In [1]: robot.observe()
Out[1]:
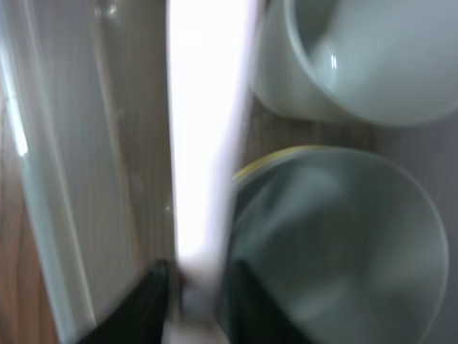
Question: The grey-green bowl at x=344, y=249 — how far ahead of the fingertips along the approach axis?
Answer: Projected onto the approach axis, the distance from the fingertips to the grey-green bowl at x=344, y=249 comes to 7.4 cm.

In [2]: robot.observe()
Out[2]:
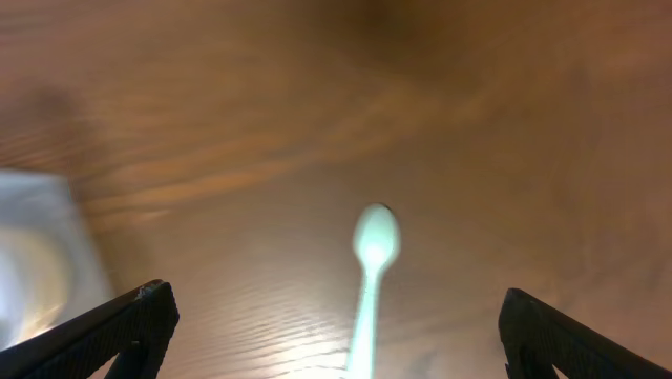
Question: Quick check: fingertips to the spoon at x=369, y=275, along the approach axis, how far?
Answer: Measured along the approach axis, the fingertips are short of the spoon at x=369, y=275 by 16.0 cm.

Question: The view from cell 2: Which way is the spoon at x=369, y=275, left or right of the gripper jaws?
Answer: For alignment with the spoon at x=369, y=275, the direction of travel is right.

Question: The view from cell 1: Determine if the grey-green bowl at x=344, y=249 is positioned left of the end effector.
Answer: Nope.

